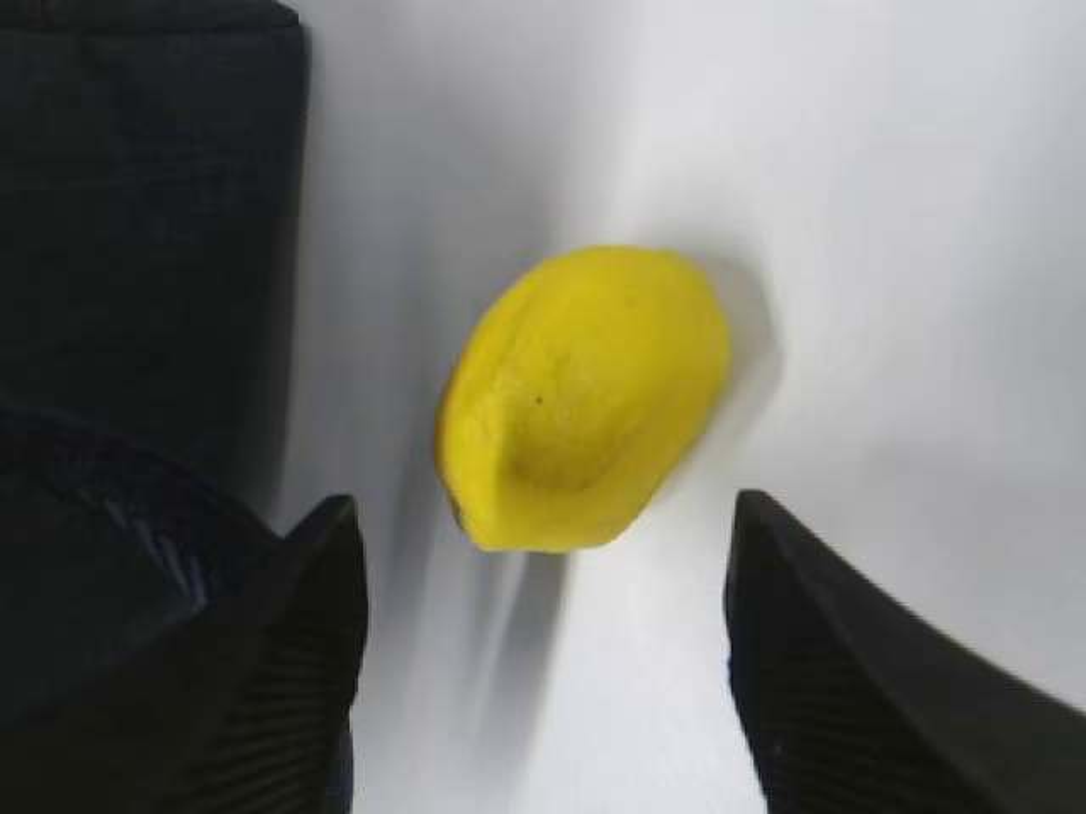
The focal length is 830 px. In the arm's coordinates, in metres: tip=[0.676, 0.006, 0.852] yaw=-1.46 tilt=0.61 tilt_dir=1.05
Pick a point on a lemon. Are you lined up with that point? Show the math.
Lemon: at (582, 397)
Where the gripper would land if it went straight down: (628, 501)
Offset right in the image ≈ -0.003 m
Offset up in the image ≈ 0.020 m
Image right, in the arm's axes = (cos(yaw), sin(yaw)) = (cos(-1.46), sin(-1.46)) = (0.111, -0.994)
Image up, in the arm's axes = (-sin(yaw), cos(yaw)) = (0.994, 0.111)
Move = offset right × image right + offset up × image up = -0.003 × (0.111, -0.994) + 0.020 × (0.994, 0.111) = (0.020, 0.005) m
Target = tip + move = (0.676, 0.006) + (0.020, 0.005) = (0.696, 0.011) m
Distance to move = √(0.020² + 0.005²) = 0.021 m
Lined up (within 0.02 m)? 0.021 ≥ 0.02, so no
